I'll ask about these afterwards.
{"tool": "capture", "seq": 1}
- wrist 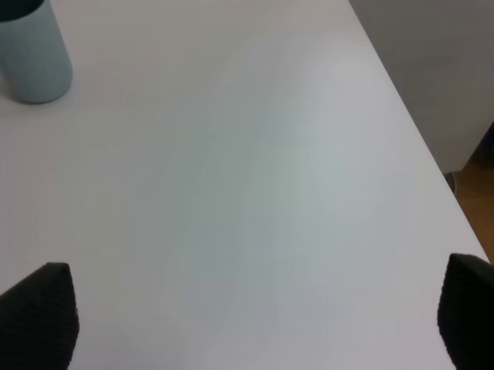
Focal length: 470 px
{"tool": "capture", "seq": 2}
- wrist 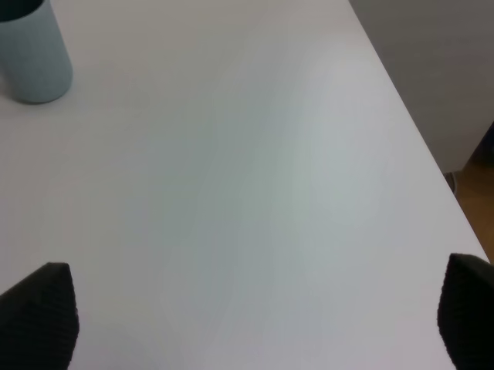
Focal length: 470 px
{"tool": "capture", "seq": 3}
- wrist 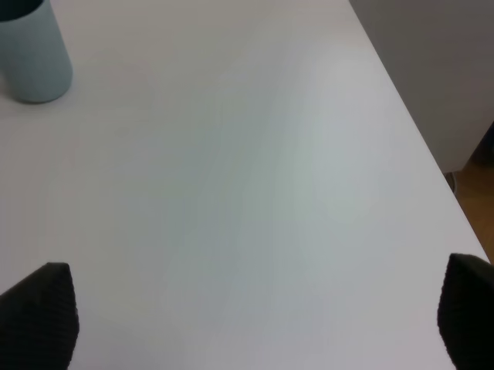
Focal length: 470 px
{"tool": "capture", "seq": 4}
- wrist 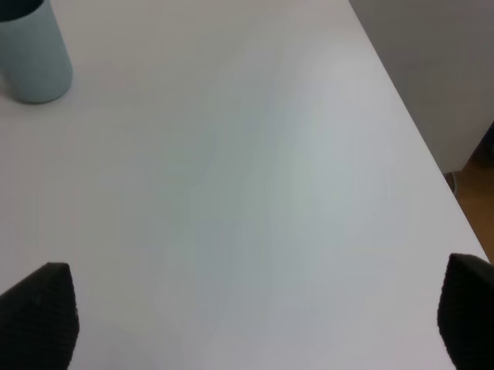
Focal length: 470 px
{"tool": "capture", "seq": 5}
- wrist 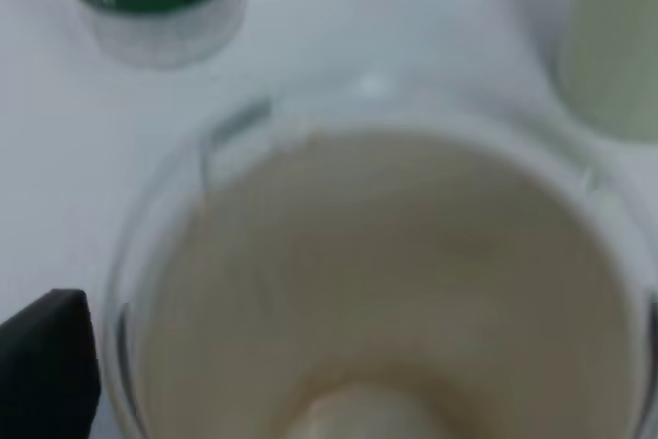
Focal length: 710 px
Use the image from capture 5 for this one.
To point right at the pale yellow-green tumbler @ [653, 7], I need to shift 8.2 cm to the right and 3.8 cm up.
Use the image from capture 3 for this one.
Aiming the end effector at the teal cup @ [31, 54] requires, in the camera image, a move up.
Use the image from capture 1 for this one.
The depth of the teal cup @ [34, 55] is 41.8 cm.
